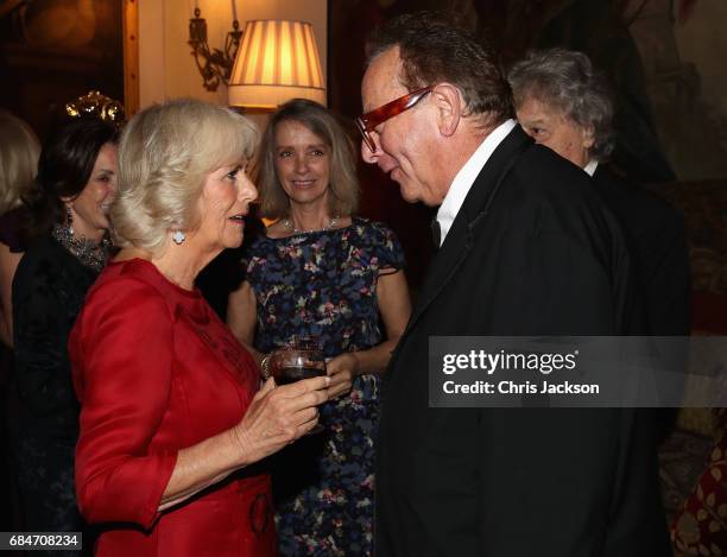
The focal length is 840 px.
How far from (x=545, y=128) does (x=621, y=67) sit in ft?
3.95

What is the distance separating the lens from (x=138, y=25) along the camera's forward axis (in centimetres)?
674

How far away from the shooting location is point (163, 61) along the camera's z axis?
271 inches

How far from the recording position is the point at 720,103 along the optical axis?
3531 mm

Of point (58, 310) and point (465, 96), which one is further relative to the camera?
point (58, 310)

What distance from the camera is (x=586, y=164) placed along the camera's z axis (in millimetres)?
3053

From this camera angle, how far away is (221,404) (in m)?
2.06

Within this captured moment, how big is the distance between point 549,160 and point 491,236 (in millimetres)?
230

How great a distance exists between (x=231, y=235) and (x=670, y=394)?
7.69 feet

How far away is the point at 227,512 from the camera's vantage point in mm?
2123

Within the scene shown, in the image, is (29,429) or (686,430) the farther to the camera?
(686,430)

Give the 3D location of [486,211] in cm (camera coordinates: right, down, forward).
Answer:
(24, -13, 163)

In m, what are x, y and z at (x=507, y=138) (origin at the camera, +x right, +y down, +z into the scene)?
(0.30, -0.29, 1.74)

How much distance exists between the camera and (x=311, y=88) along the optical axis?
5.37 metres

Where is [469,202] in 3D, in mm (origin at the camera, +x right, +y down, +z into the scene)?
(213, -152, 1685)

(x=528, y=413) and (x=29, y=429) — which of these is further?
(x=29, y=429)

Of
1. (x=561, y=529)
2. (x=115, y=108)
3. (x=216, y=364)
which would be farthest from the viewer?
(x=115, y=108)

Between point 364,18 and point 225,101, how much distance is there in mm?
1488

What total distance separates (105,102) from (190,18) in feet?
10.4

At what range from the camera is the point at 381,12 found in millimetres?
5656

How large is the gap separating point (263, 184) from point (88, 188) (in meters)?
0.74

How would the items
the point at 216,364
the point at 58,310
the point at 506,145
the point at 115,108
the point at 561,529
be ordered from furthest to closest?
the point at 115,108, the point at 58,310, the point at 216,364, the point at 506,145, the point at 561,529

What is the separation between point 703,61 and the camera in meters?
3.58
